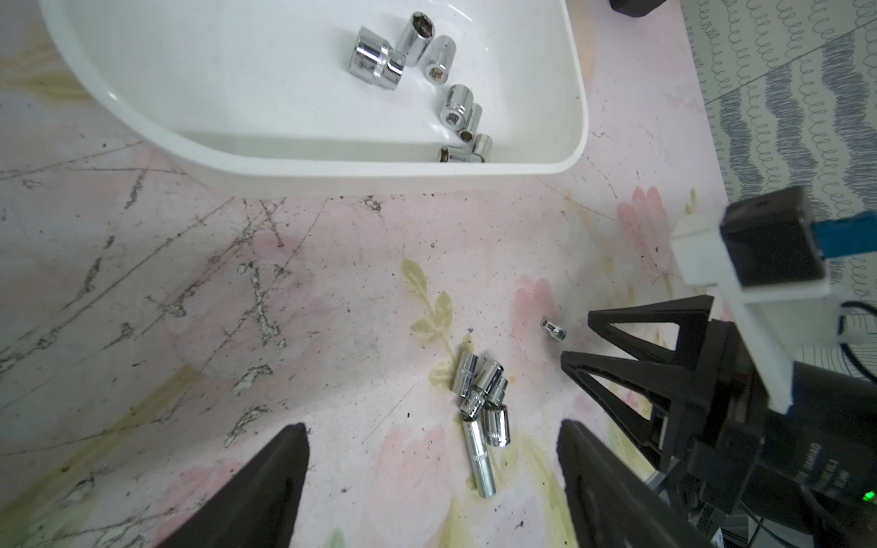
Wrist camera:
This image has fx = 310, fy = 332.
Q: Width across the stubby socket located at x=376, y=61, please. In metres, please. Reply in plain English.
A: It's about 0.031 meters across.
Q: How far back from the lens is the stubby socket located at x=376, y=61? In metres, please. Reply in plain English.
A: It's roughly 0.194 meters from the lens.
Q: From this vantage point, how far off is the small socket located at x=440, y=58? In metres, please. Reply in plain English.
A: The depth is 0.219 meters.
